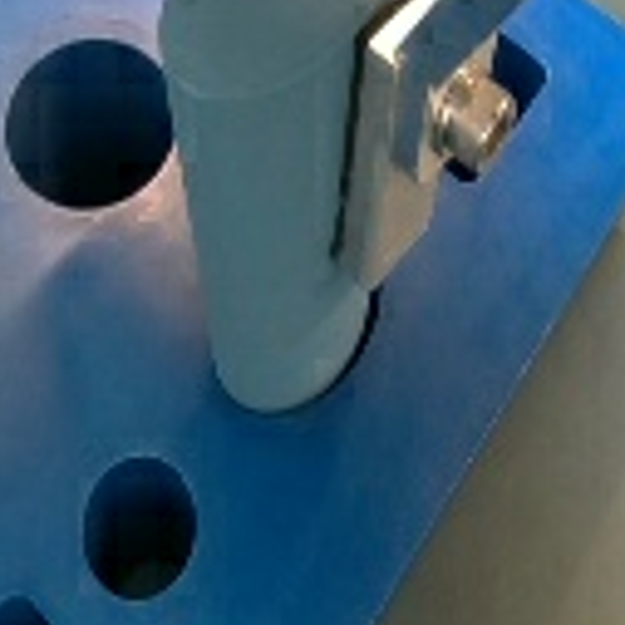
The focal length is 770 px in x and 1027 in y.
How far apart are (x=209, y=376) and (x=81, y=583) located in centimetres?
4.2

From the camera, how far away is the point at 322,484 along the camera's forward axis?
0.522ft

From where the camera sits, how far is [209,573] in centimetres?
14.9

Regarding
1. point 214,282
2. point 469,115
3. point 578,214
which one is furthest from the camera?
point 578,214

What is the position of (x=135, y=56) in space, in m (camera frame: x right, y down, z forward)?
(-0.047, -0.051, 0.204)

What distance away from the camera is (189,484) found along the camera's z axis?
0.16 meters

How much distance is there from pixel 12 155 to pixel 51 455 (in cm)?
6.8

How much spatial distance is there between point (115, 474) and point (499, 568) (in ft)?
0.35

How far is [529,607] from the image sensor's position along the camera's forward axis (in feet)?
0.67

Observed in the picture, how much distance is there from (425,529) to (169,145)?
0.360 ft

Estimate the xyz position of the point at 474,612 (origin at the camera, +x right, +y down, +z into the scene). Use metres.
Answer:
(0.042, 0.059, 0.202)

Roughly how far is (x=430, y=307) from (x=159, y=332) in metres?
0.06

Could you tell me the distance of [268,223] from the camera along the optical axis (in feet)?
0.42

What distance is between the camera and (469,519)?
0.697ft

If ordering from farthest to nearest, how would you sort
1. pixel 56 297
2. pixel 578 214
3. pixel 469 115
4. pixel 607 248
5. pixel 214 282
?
1. pixel 607 248
2. pixel 578 214
3. pixel 56 297
4. pixel 214 282
5. pixel 469 115

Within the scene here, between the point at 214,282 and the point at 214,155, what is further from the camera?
the point at 214,282

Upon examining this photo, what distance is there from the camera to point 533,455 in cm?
22.3

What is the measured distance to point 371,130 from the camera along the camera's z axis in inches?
4.64

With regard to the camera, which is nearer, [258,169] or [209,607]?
[258,169]

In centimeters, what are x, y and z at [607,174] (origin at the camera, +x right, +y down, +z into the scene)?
(7.5, -2.6, 20.2)

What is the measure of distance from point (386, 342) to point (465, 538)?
0.195 ft

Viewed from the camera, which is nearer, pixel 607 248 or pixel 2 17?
pixel 2 17

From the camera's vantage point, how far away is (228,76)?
11.1cm
